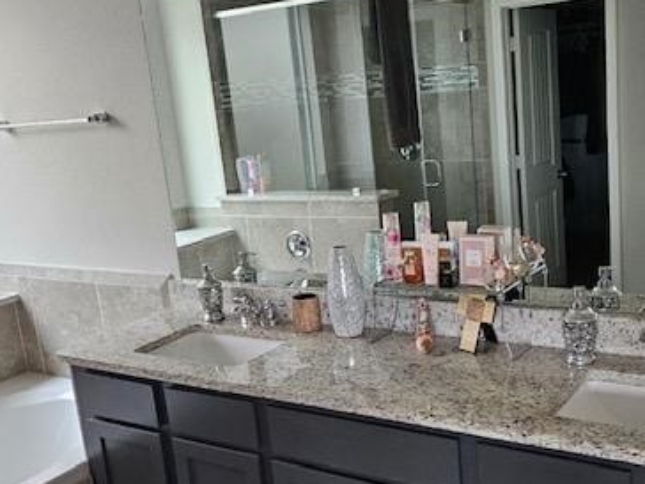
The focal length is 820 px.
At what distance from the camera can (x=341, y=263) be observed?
2.39 metres

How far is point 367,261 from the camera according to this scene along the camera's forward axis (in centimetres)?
253

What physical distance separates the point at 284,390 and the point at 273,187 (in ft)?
2.87

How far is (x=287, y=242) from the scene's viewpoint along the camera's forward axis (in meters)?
2.73

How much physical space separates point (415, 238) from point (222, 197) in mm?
737

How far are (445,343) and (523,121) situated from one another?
25.0 inches

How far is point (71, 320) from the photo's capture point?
131 inches

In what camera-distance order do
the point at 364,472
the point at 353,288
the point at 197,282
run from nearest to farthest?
the point at 364,472 < the point at 353,288 < the point at 197,282

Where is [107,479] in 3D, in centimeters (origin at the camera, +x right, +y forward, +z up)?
(-67, 254, -74)

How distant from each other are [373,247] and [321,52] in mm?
607

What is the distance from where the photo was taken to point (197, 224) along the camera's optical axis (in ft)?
9.42

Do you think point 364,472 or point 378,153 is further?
point 378,153

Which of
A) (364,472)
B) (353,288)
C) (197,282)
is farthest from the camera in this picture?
(197,282)

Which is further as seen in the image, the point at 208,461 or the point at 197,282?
the point at 197,282

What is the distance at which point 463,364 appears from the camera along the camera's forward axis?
2108mm

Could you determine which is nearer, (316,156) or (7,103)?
(316,156)

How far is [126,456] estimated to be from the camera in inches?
96.4

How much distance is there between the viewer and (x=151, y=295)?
9.95ft

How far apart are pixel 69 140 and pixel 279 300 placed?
106cm

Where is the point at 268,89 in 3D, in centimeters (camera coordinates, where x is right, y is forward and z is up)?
(-17, 268, 49)

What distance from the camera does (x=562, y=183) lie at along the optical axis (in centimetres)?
214

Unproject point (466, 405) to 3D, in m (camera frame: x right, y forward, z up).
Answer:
(0.32, 1.82, -0.36)

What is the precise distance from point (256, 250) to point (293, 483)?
93cm
